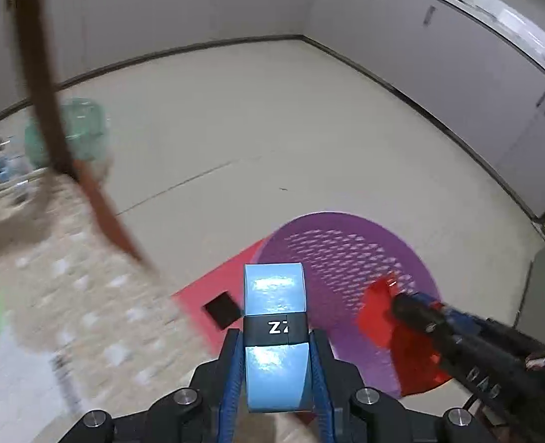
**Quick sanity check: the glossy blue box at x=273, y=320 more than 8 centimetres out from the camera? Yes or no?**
yes

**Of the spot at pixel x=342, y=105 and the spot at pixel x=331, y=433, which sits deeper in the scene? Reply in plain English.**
The spot at pixel x=342, y=105 lies farther out.

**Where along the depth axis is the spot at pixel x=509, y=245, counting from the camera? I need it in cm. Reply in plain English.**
Depth: 109.0 centimetres.

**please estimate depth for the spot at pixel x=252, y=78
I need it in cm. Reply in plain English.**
141.2 centimetres, roughly.

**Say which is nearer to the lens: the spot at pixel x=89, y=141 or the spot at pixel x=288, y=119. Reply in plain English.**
The nearer one is the spot at pixel x=89, y=141.

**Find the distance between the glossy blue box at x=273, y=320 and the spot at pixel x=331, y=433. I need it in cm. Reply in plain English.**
~6.1 centimetres

